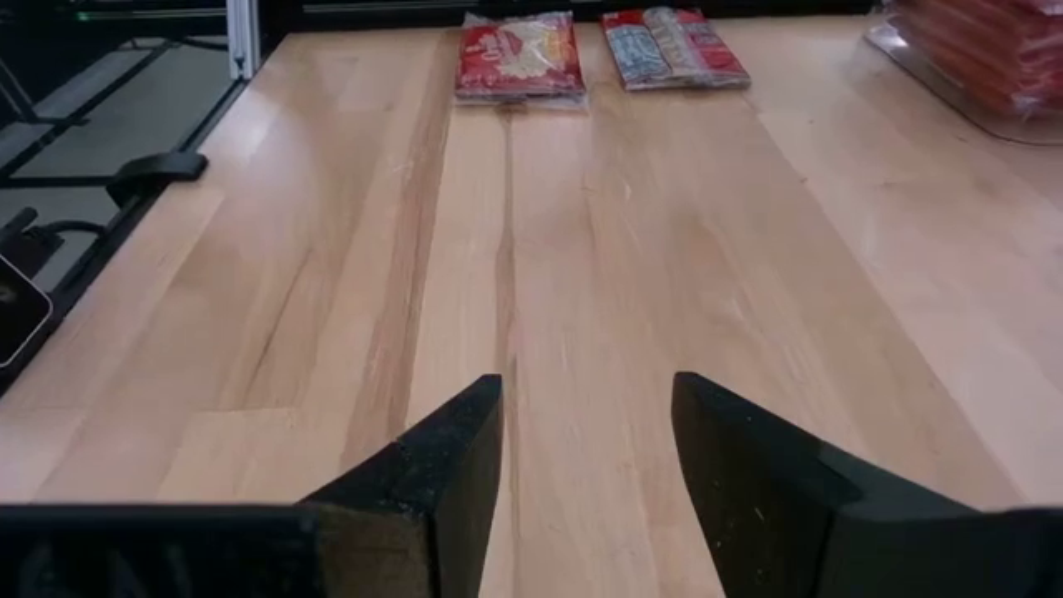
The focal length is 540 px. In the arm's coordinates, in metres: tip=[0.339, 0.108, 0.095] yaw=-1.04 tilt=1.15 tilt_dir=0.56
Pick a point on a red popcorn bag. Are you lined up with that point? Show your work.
Red popcorn bag: at (519, 67)
Where the gripper would land if it went straight down: (590, 575)
Error right in the image ≈ -0.031 m
Error up in the image ≈ 0.384 m
Image right, in the arm's axes = (cos(yaw), sin(yaw)) = (cos(-1.04), sin(-1.04)) = (0.506, -0.862)
Image up, in the arm's axes = (-sin(yaw), cos(yaw)) = (0.862, 0.506)
Move = error right · image right + error up · image up = -0.031 · (0.506, -0.862) + 0.384 · (0.862, 0.506) = (0.315, 0.221) m
Target = tip + move = (0.339, 0.108) + (0.315, 0.221) = (0.654, 0.329) m
Length of the move = √(0.315² + 0.221²) = 0.385 m
Lined up (within 0.02 m)? 0.385 ≥ 0.02, so no
